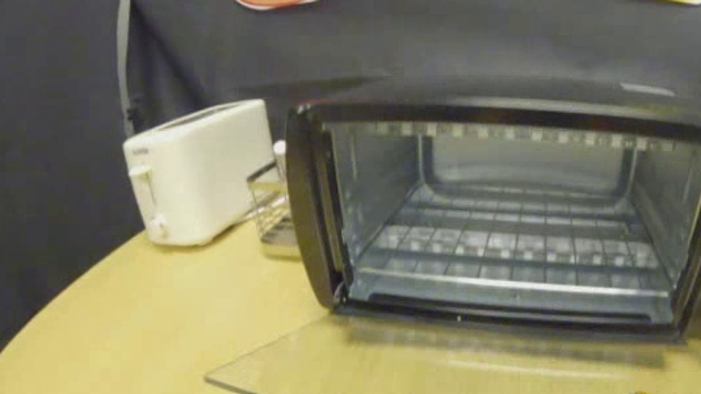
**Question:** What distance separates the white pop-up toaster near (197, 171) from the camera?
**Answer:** 512 millimeters

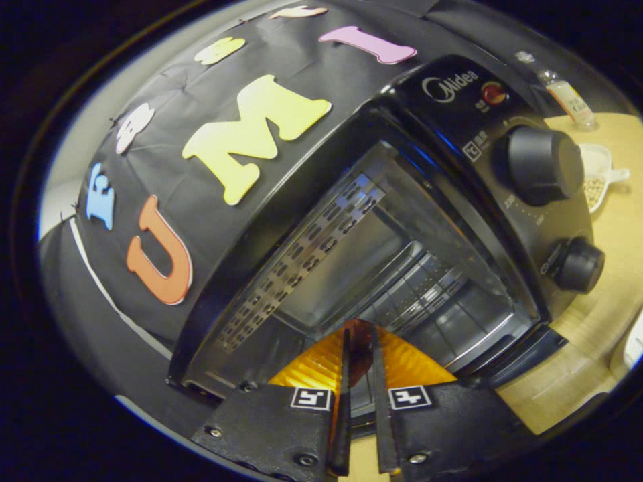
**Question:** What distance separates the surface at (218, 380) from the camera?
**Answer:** 153 millimeters

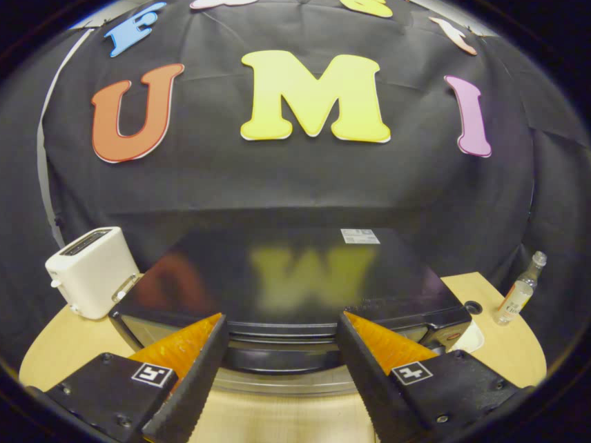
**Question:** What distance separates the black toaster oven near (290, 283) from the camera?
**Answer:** 198 millimeters

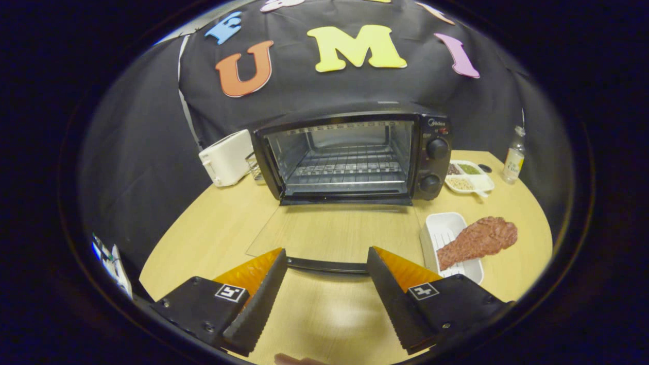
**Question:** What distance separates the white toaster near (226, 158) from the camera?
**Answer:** 473 millimeters

